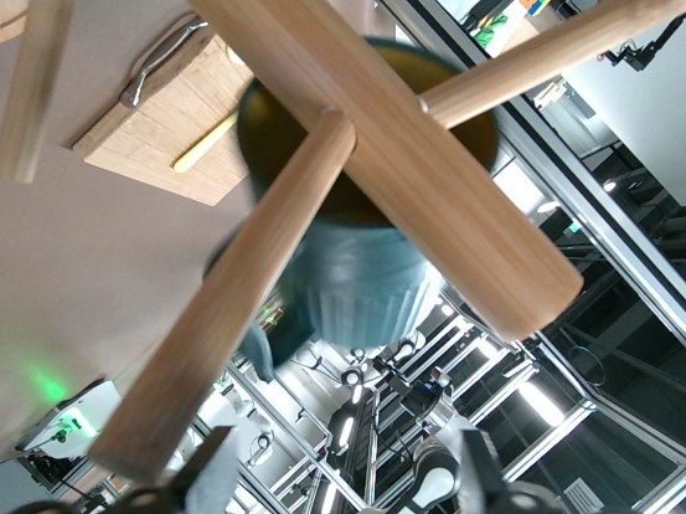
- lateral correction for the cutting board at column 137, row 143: Left
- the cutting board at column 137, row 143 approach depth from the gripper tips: 0.300 metres
